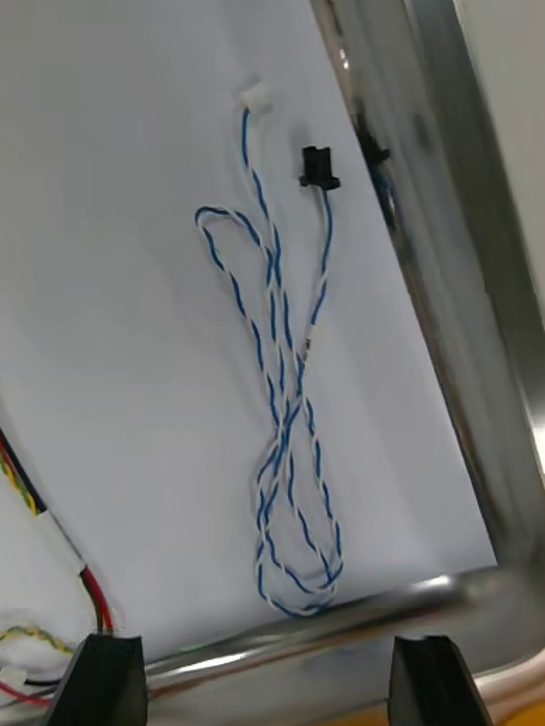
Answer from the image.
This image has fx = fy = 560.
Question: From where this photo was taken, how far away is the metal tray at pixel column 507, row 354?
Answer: 13.5 cm

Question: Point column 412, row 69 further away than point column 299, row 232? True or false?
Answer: false

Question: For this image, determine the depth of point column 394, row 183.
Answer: 15.2 cm

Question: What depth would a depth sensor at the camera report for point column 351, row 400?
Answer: 17.0 cm

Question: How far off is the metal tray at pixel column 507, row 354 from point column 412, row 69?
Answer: 7.0 cm

